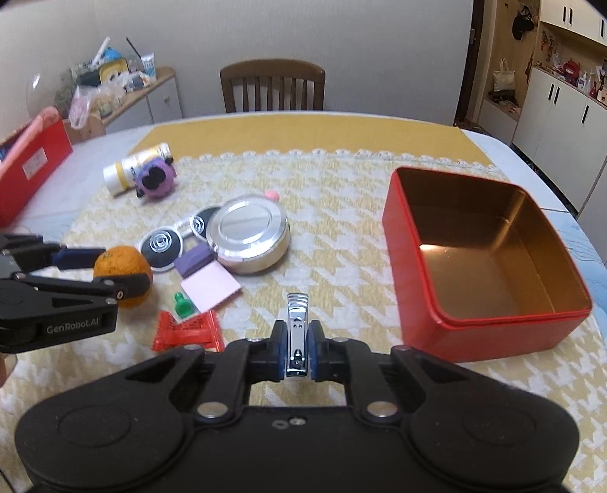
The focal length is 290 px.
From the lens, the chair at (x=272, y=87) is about 105.6 cm away.
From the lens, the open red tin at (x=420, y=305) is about 18.0 cm away.
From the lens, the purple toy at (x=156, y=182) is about 32.3 cm away.
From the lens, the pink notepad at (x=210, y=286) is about 23.9 cm away.
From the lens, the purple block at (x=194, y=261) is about 25.4 cm away.
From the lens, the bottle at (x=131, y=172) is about 34.9 cm away.
